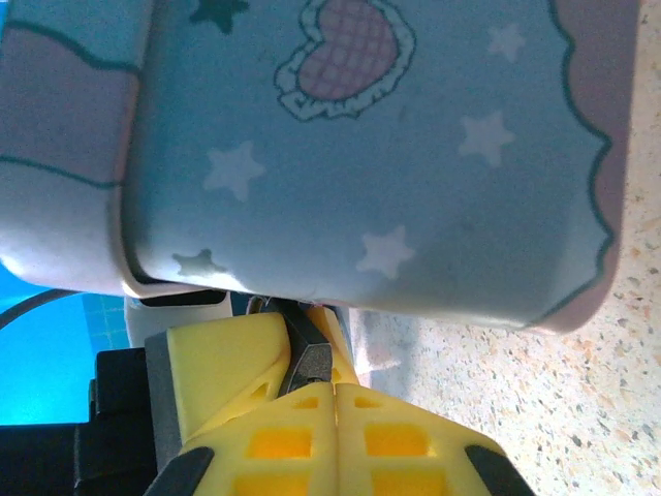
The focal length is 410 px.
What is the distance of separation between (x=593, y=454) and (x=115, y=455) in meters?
0.160

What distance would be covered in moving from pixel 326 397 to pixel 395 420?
1.5 cm

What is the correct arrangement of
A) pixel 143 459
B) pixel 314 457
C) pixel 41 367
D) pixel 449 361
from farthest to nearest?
pixel 41 367, pixel 449 361, pixel 143 459, pixel 314 457

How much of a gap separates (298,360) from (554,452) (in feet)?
0.330

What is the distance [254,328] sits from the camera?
11.5 cm

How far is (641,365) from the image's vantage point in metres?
0.101

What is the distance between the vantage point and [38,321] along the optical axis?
67.6 centimetres

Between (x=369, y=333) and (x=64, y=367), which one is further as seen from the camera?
(x=64, y=367)

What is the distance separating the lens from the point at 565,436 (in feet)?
0.435

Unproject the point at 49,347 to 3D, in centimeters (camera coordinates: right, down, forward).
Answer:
(-48.1, 16.2, 68.0)

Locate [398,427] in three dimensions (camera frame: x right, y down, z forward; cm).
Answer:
(1.2, 3.1, 7.1)

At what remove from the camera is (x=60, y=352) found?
2.242 feet

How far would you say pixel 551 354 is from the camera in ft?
0.440

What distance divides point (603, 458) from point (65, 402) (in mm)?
809

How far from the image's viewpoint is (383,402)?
0.078 metres

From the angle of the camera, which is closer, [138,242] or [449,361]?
[138,242]

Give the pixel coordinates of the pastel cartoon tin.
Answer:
(360, 155)

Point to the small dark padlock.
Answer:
(310, 357)

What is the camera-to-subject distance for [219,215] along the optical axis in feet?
0.221
